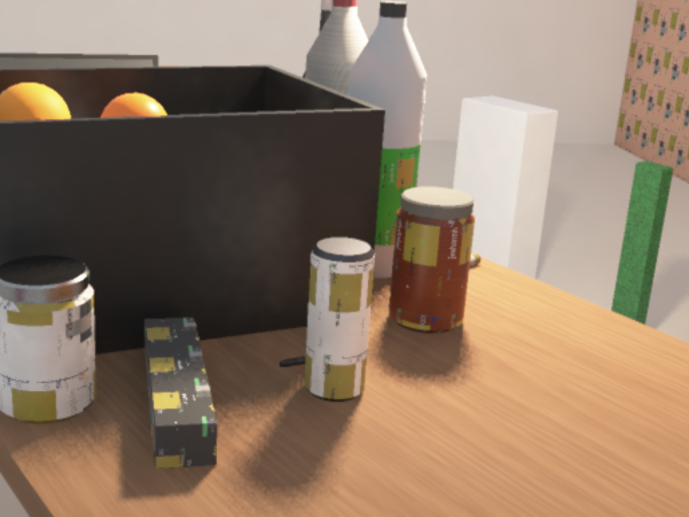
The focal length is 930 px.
The jar seen at (43, 338) nearer to the lens than the point at (88, 255)?

yes

In this picture, how far from the camera is the can seen at (339, 318), in cm?

77.2 cm

The can seen at (339, 318) from the jar seen at (43, 338), distance, in cm?

23.7 cm

Compute the norm of the vector from the point at (641, 350) to the point at (43, 62). Answer in cm.

95.0 cm

Which of the point at (641, 350) and the point at (27, 236) is at the front, depth-wise?

the point at (27, 236)

How far is the point at (221, 103) from me, looking through this camera, in cm?

113.5 cm

Kindly provide the distance between the point at (27, 236) and the point at (294, 308). Answer in cm.

27.6 cm

Seen from the camera, which is farther off, the point at (646, 364) or the point at (43, 62)?

the point at (43, 62)

